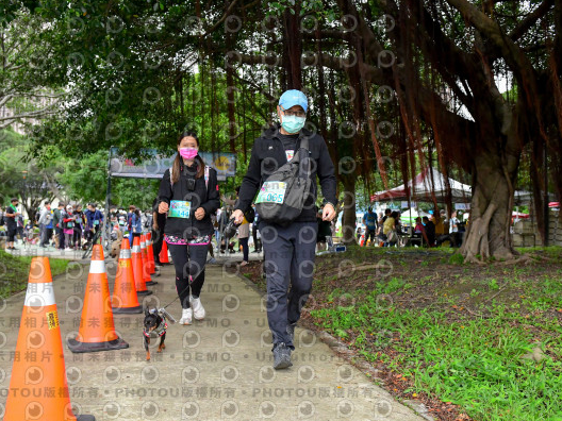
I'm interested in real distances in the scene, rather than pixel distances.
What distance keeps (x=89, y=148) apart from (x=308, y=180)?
30.9 ft

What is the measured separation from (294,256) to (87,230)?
677 inches

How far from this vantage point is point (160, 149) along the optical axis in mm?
11185

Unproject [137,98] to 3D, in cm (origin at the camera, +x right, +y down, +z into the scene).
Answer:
(-244, -191, 888)

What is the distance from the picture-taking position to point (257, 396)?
2985 mm

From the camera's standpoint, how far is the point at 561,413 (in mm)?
2688

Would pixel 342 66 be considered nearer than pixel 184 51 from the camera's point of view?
Yes

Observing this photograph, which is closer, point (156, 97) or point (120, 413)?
point (120, 413)

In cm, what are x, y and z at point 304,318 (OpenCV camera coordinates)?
(25, 113, 542)

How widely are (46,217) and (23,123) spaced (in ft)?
12.9

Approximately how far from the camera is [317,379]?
3.33 metres

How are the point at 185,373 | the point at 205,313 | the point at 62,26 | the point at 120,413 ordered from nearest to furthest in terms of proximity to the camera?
the point at 120,413, the point at 185,373, the point at 205,313, the point at 62,26

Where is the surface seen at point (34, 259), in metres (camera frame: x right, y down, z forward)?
(-1.27, 0.25, 2.67)

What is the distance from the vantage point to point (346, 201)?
1697 centimetres

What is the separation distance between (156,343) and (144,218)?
22.9 metres

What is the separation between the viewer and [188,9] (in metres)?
8.98

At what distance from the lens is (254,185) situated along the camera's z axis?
400 cm

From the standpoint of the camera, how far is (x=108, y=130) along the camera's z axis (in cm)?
1090

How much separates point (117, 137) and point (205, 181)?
284 inches

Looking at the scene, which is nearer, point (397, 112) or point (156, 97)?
point (397, 112)

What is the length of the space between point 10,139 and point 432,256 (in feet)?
126

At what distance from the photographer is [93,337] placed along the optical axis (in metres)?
3.96

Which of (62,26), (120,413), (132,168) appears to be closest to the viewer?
(120,413)
